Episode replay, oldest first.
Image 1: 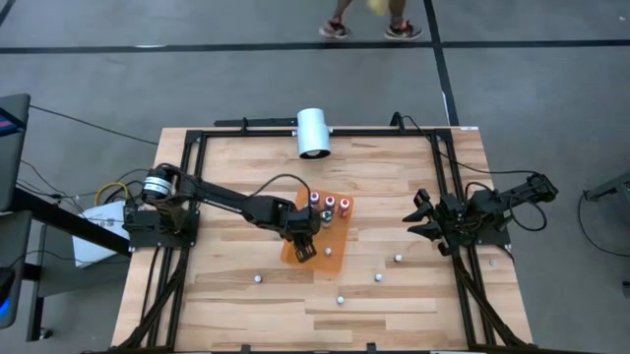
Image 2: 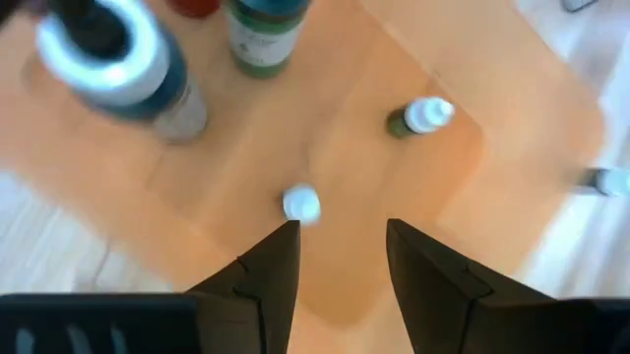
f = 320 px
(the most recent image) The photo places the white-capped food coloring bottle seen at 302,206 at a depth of 0.171 m.
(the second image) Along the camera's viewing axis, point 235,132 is 0.192 m out.
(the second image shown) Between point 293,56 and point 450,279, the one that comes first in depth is point 450,279.
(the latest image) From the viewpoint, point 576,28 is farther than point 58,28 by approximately 0.174 m.
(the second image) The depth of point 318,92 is 0.203 m.
